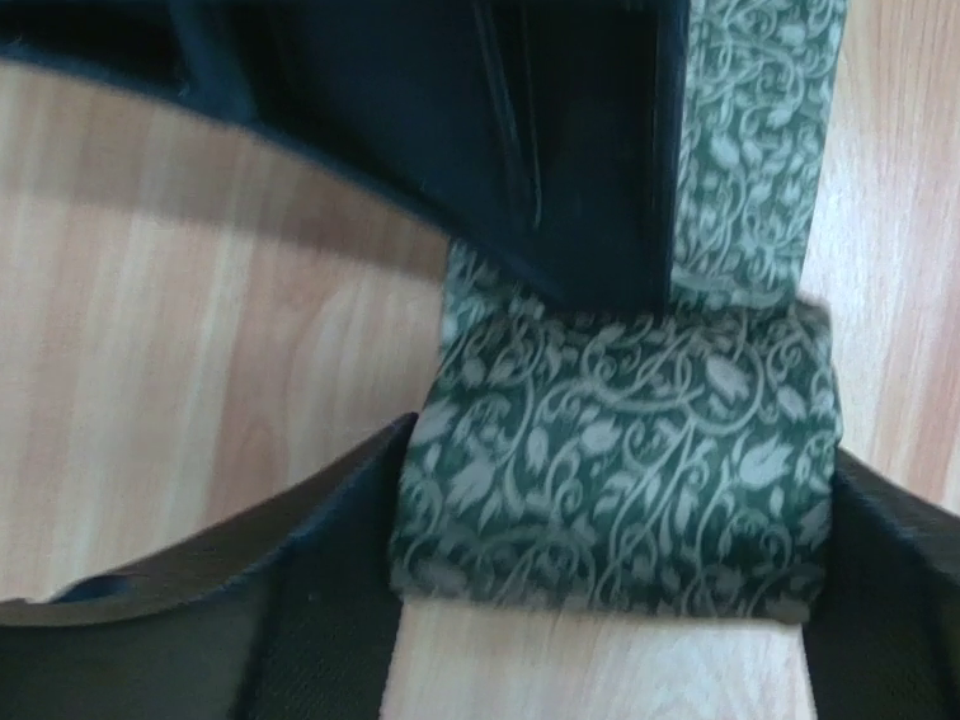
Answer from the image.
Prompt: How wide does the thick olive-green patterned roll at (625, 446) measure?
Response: In reality, the thick olive-green patterned roll at (625, 446) is 0.061 metres wide.

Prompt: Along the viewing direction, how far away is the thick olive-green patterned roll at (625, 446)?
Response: The depth of the thick olive-green patterned roll at (625, 446) is 0.120 metres.

